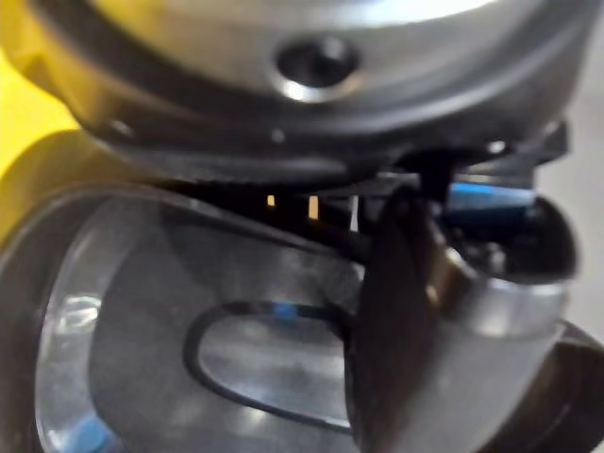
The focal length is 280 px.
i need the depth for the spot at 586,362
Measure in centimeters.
11.3 cm

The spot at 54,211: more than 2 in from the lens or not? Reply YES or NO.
YES

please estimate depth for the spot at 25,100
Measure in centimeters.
10.4 cm

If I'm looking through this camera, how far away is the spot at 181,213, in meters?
0.090 m

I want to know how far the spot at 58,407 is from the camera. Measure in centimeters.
10.8 cm

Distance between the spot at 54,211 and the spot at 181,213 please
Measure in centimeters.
3.2 cm

